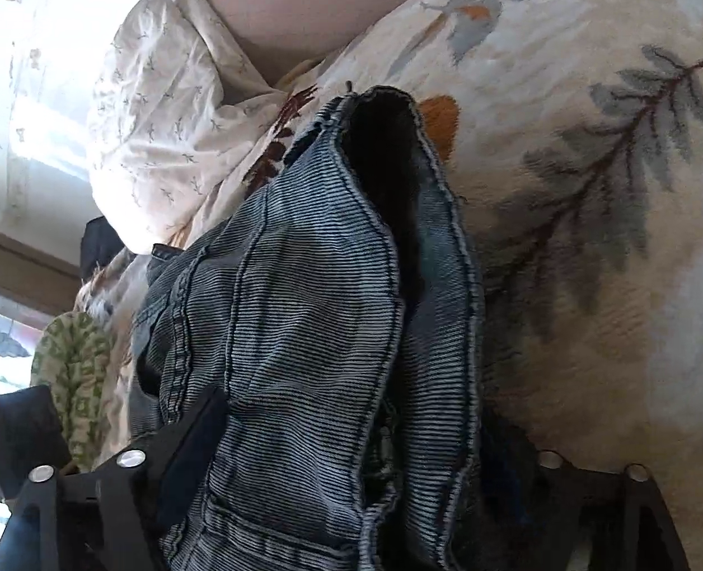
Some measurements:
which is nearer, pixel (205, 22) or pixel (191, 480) pixel (191, 480)
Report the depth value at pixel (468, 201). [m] 0.131
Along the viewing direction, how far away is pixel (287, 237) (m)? 0.127
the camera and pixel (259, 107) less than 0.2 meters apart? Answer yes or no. no
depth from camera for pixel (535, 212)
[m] 0.109
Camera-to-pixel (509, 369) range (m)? 0.099
